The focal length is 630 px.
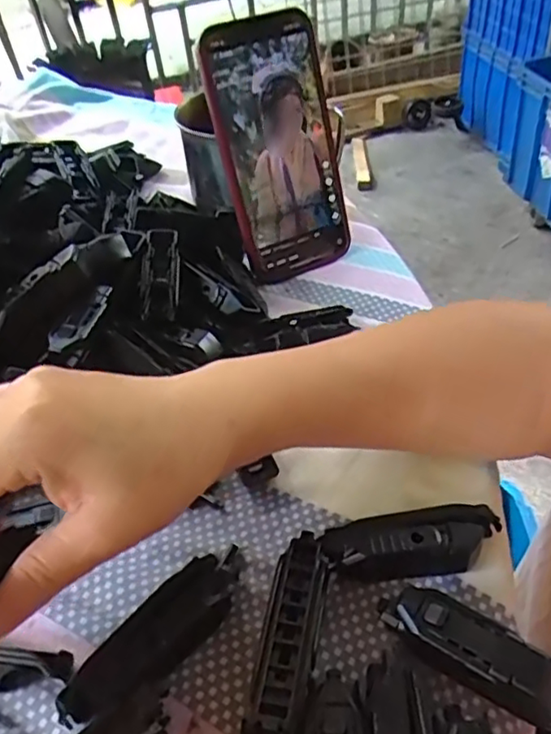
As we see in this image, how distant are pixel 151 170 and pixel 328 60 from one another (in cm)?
234.6

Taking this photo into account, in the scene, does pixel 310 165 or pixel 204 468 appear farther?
pixel 310 165

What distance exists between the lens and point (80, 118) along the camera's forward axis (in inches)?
26.93

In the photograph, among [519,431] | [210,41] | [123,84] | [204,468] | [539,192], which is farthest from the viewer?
[123,84]

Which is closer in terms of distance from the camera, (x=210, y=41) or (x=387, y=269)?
(x=210, y=41)

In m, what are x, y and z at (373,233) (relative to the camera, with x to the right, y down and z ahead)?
(0.074, -0.101, 0.477)

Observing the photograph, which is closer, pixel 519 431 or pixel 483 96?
pixel 519 431

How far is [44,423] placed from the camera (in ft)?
0.69

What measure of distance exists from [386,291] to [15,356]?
0.767 ft

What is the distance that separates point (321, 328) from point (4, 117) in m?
0.46

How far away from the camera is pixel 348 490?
0.31 m

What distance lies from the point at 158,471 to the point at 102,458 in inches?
0.76

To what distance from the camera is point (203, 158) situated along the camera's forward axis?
0.45 metres

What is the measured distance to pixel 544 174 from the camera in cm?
161.2

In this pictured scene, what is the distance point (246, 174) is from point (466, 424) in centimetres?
21.8

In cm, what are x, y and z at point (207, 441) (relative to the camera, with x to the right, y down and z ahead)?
(-2.5, 2.7, 23.3)

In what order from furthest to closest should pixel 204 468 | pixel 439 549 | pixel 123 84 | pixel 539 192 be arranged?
pixel 123 84
pixel 539 192
pixel 439 549
pixel 204 468

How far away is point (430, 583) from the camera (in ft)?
0.90

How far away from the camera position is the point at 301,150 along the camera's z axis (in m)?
0.42

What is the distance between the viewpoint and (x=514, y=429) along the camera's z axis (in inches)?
12.01

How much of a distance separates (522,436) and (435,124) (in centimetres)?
255.6

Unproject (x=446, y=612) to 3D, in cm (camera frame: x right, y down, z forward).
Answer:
(6.5, 9.4, 24.2)

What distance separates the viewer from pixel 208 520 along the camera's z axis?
1.004 feet
